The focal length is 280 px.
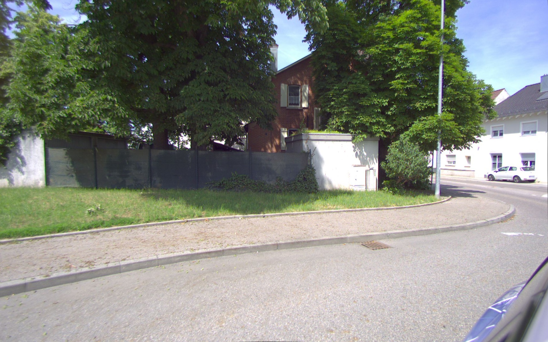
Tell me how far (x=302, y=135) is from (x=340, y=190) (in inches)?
114

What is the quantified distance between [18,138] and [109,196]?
19.6 feet

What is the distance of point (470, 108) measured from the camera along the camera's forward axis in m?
12.4

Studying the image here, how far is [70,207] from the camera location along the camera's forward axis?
6.51 metres

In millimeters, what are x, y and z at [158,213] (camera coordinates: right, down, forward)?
(-2517, 989, 6399)

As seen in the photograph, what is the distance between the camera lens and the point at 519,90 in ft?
104

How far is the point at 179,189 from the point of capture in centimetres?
1048

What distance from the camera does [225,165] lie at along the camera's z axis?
10687 mm

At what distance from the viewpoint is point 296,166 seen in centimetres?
1061

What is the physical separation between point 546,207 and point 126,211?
555 inches

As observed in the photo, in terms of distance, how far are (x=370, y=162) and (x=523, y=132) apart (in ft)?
78.0

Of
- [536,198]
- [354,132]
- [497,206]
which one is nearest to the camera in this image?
[497,206]

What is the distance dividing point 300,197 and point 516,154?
28835mm

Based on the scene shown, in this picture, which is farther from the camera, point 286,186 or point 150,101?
point 286,186

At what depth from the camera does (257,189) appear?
10.6 meters

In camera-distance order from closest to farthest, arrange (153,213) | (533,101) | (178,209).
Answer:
1. (153,213)
2. (178,209)
3. (533,101)

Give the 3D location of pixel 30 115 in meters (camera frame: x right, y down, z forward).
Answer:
(-7.44, -1.57, 8.79)

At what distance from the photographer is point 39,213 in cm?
590

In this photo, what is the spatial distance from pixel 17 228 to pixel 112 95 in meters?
4.75

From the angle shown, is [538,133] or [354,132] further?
[538,133]

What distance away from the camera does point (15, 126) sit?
10757 mm

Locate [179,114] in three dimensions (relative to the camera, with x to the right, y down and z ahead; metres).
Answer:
(-2.94, -1.64, 9.13)

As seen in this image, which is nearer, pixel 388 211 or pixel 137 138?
pixel 388 211
